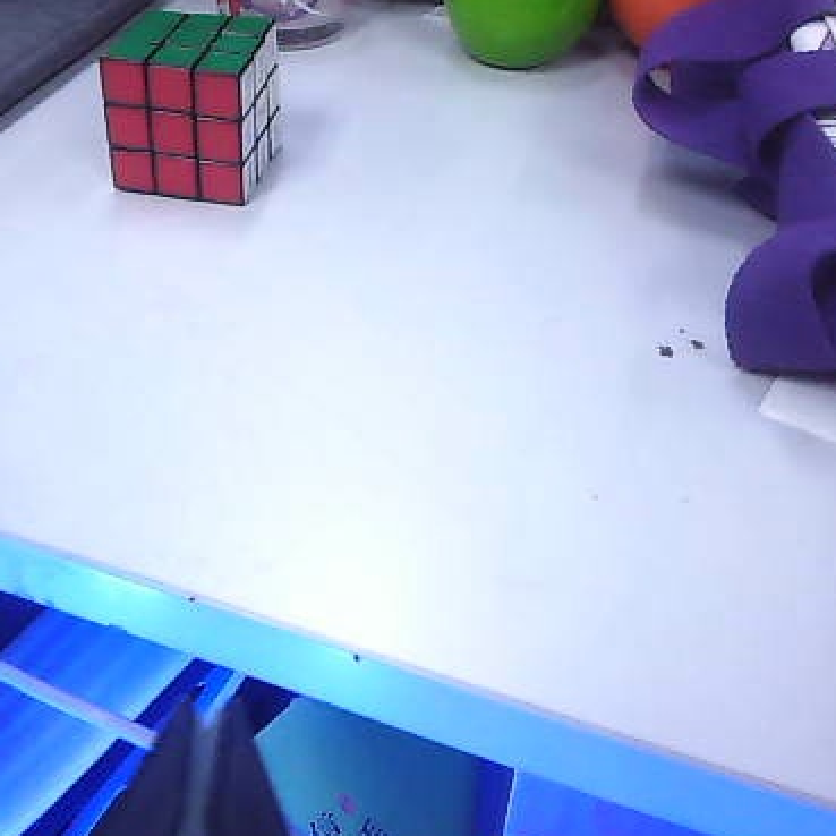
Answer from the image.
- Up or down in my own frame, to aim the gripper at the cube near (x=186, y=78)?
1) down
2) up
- 1)
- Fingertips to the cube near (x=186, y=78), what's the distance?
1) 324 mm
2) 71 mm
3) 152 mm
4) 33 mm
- 1)
